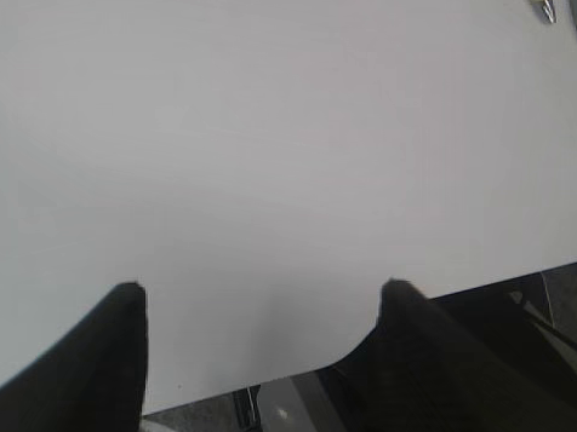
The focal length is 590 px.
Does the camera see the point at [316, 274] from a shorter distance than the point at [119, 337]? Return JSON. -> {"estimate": false}
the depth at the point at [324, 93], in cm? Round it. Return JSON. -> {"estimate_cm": 35}
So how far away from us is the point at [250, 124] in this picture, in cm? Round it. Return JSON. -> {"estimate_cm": 35}
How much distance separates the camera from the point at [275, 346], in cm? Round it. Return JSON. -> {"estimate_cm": 36}
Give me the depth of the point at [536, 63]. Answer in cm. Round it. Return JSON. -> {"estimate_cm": 37}
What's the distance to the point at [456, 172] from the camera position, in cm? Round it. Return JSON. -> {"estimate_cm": 37}
